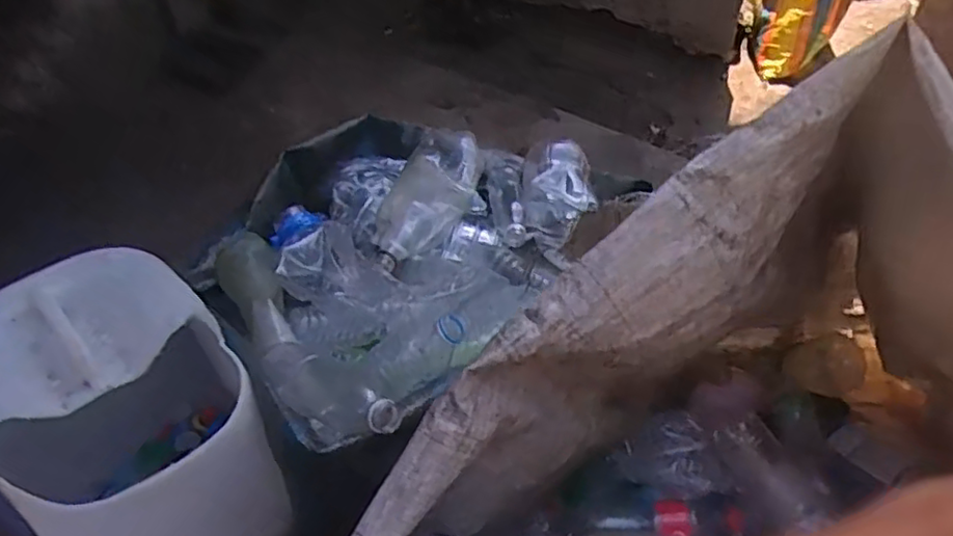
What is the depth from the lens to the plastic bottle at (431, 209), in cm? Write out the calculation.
Edge pixels: (469, 132), (387, 270)
Physical size parallel to the image plane ≈ 23.8 cm
Size in the image = sqrt((469 - 387)^2 + (270 - 132)^2) = 161 px
Focal length ≈ 690 px
Depth = focal length * physical size / size in the image = 690 * 23.8 / 161 = 102.0 cm
